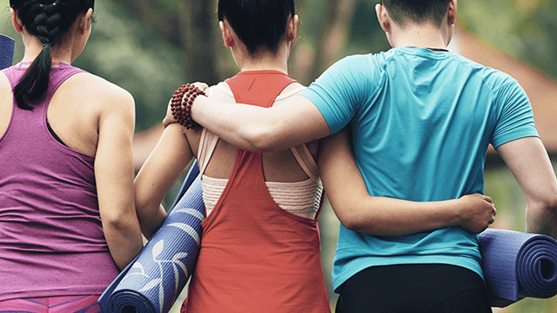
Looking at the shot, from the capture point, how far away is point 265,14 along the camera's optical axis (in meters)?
5.74

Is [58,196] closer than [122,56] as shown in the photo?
Yes

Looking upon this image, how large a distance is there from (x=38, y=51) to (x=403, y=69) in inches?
47.8

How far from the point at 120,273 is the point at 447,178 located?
40.9 inches

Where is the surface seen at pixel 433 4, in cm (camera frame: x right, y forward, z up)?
(48, 572, 47)

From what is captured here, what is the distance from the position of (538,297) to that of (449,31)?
91 cm

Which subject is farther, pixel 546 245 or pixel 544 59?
pixel 544 59

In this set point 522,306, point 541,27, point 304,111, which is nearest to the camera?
point 304,111

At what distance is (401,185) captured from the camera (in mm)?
5543

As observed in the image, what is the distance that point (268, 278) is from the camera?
18.1 ft

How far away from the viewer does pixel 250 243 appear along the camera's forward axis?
18.4ft

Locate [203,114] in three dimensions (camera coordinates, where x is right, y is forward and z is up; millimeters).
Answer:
(-230, 5624, 129)

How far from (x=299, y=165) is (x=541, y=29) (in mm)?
36824

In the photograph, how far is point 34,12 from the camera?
586 centimetres

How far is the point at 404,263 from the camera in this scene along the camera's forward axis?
17.9 ft

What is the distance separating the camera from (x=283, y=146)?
213 inches

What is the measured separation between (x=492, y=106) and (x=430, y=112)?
206mm

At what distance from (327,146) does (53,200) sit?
871mm

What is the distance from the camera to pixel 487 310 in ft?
18.3

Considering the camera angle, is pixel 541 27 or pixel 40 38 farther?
pixel 541 27

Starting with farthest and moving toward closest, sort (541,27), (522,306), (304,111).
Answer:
(541,27) > (522,306) > (304,111)

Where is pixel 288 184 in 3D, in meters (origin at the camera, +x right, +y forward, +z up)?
(0.03, 5.66, -0.09)

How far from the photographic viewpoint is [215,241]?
18.8 ft
